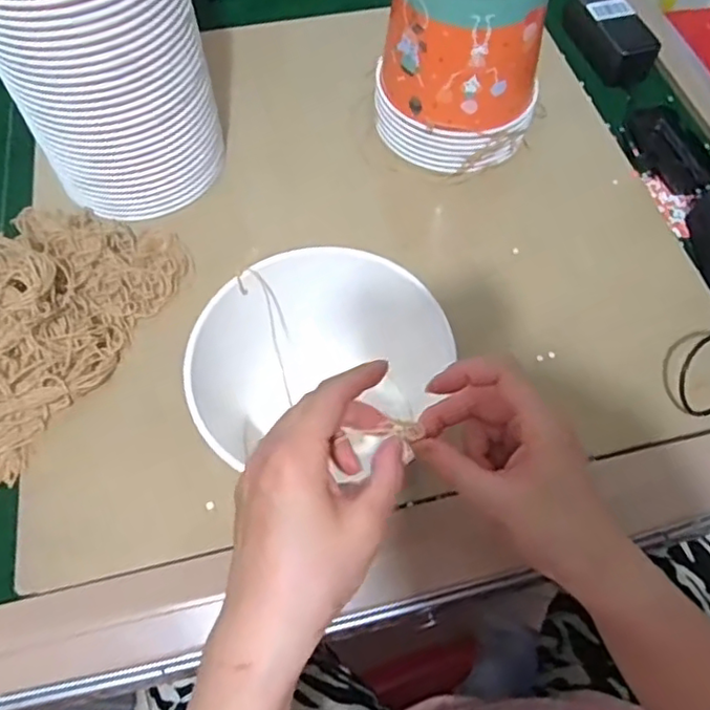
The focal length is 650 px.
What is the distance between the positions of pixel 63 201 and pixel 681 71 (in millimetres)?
684

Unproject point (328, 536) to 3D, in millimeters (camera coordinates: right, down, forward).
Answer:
(-11, 78, 289)

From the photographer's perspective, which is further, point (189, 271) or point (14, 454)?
point (189, 271)

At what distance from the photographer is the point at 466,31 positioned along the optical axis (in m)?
0.514

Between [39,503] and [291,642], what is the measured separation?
0.967ft

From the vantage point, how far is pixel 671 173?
637 millimetres

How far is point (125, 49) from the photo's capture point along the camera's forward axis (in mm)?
485

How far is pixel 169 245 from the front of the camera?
1.955 feet

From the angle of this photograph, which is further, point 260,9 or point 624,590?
point 260,9

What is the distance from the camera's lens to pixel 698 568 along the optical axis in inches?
24.83

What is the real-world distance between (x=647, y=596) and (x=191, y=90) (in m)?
0.503

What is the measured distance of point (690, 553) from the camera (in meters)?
0.642

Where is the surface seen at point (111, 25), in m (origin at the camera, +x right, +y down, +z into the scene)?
(-0.181, -0.245, 0.466)

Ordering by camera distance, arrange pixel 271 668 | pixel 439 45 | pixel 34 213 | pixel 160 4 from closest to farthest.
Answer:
1. pixel 271 668
2. pixel 160 4
3. pixel 439 45
4. pixel 34 213

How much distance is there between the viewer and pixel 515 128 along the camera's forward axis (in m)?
0.612

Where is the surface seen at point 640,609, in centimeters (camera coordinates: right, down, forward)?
(14.0, 12.3, 32.4)

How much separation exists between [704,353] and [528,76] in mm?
292

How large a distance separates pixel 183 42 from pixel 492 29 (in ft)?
0.839

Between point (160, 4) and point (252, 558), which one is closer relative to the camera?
point (252, 558)

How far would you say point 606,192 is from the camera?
2.092ft

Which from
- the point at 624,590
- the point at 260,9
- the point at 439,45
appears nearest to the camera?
the point at 624,590

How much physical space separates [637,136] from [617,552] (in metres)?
0.500

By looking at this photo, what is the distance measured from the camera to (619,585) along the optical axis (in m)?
0.323
